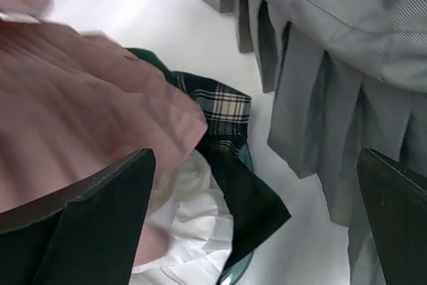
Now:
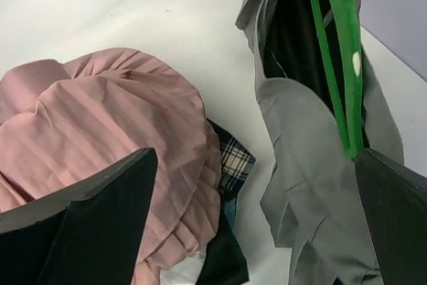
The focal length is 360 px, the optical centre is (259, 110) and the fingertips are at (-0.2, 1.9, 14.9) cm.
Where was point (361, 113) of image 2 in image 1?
out of view
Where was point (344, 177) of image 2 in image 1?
out of view
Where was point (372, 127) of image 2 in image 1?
out of view
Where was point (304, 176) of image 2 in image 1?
[340, 21]
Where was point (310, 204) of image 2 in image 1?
[363, 38]
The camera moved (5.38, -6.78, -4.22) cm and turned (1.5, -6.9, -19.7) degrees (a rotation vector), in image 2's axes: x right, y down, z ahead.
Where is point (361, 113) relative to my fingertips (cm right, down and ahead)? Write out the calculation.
Match in image 1: out of view, so can't triangulate
Depth by eye ≈ 19.9 cm
Right of the camera = (x − centre x) × depth / focal length = (361 − 259) × 19.9 / 360 = 5.6 cm
Down from the camera = (y − centre y) × depth / focal length = (113 − 110) × 19.9 / 360 = 0.2 cm
From the fingertips = (right, down, depth) − fingertips = (5.6, 0.2, 19.9) − (-0.2, 1.9, 14.9) = (5.8, -1.7, 5.0) cm
If I closed now, would that point be between the fingertips? no
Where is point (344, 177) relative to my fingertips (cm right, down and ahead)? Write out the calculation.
Match in image 1: out of view, so can't triangulate
Depth by eye ≈ 22.7 cm
Right of the camera = (x − centre x) × depth / focal length = (344 − 259) × 22.7 / 360 = 5.4 cm
Down from the camera = (y − centre y) × depth / focal length = (177 − 110) × 22.7 / 360 = 4.2 cm
From the fingertips = (right, down, depth) − fingertips = (5.4, 4.2, 22.7) − (-0.2, 1.9, 14.9) = (5.6, 2.3, 7.8) cm
If I closed now, would that point be between the fingertips? no
